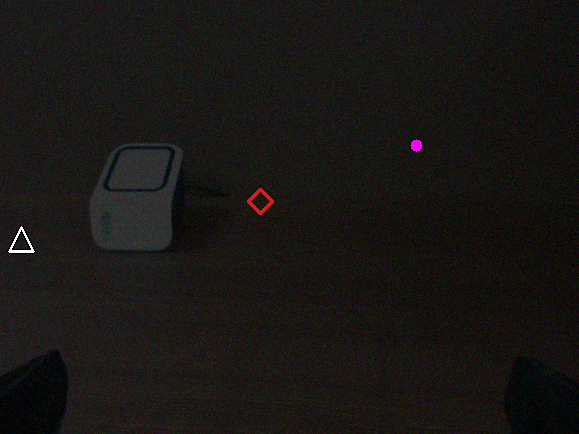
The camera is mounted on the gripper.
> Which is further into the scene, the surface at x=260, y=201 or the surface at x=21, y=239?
The surface at x=260, y=201
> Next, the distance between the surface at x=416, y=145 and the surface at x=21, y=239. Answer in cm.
50.1 centimeters
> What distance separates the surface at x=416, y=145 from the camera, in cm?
60.0 centimeters
